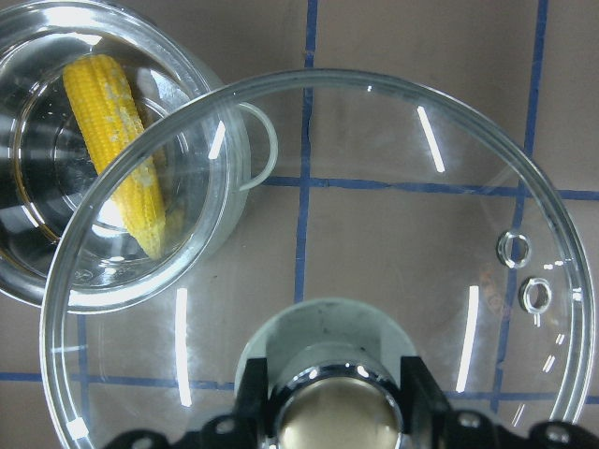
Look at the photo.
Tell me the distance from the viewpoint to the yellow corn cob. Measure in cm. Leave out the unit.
35.8
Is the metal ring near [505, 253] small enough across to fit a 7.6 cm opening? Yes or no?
Yes
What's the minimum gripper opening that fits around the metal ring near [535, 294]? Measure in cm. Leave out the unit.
3.5
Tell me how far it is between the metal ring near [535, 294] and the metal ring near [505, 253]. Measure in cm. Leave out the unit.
5.7
